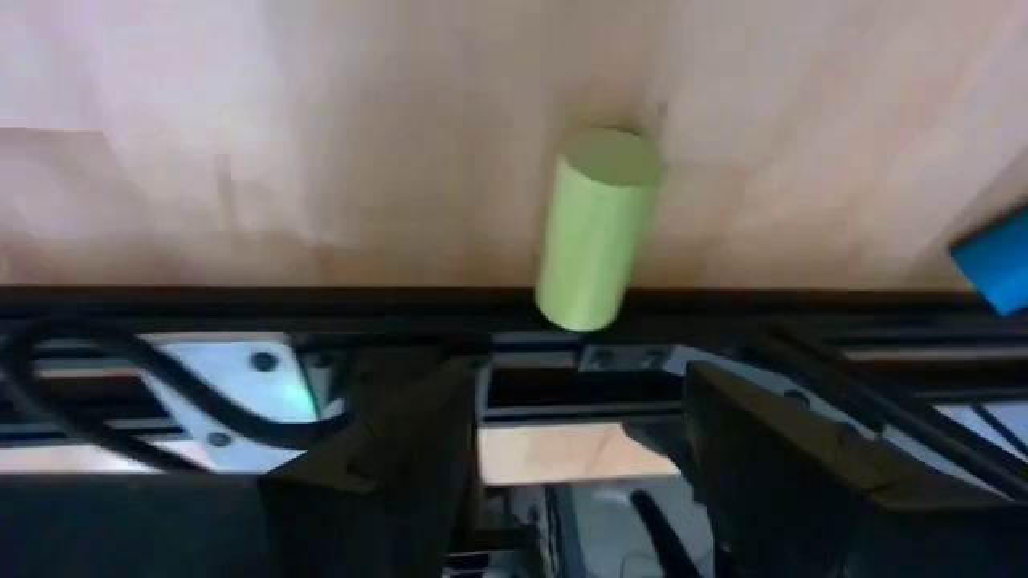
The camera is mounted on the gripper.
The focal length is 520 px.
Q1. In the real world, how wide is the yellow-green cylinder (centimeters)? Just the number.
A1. 3.0

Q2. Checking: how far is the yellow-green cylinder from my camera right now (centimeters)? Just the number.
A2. 14.3

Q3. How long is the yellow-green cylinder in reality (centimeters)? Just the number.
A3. 6.6

